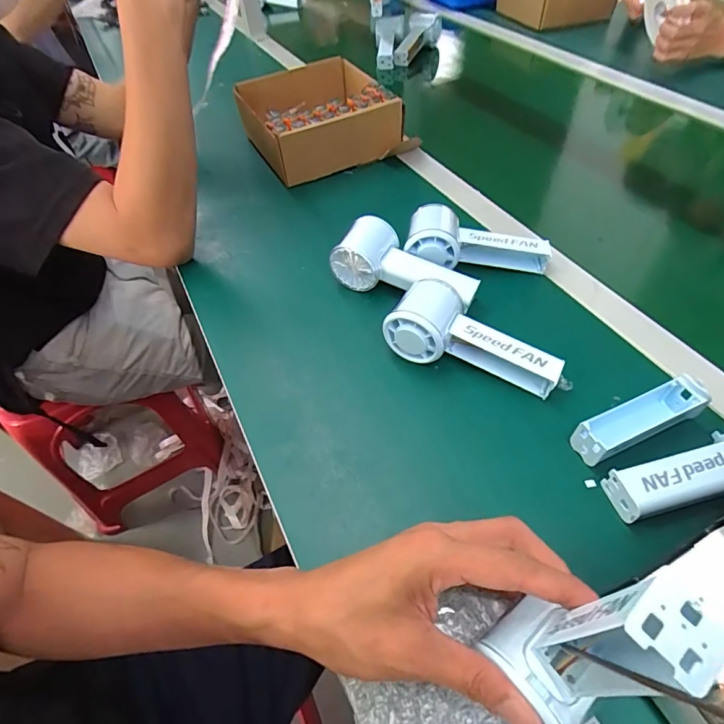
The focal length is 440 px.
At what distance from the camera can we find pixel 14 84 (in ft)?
1.986

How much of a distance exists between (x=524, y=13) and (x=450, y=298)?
1054mm

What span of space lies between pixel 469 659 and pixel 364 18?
1814 millimetres

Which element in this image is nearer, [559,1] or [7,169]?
[7,169]

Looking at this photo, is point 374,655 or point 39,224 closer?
point 374,655

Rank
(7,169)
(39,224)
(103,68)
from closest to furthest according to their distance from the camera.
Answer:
(7,169) → (39,224) → (103,68)

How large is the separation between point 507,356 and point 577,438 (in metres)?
0.085

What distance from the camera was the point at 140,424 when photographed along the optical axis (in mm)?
1247

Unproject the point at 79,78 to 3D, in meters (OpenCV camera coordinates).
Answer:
(-0.404, -0.405, 0.627)

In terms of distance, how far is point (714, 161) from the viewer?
1.225 m

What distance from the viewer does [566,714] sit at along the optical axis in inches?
8.26

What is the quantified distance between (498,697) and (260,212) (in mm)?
592

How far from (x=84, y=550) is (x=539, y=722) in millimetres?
316

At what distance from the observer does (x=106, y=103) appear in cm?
62.3

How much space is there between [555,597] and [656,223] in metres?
1.701

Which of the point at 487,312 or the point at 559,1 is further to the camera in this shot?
the point at 559,1

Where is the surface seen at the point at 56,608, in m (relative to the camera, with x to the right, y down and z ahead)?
(-0.203, 0.164, 0.291)

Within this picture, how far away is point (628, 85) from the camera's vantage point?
0.872 meters

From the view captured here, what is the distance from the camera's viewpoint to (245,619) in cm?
24.6

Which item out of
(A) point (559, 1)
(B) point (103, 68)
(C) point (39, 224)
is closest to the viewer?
(C) point (39, 224)

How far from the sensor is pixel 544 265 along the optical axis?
467mm

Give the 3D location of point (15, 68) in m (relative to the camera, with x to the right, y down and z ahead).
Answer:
(-0.481, -0.407, 0.609)

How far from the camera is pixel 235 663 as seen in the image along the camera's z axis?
0.444 m
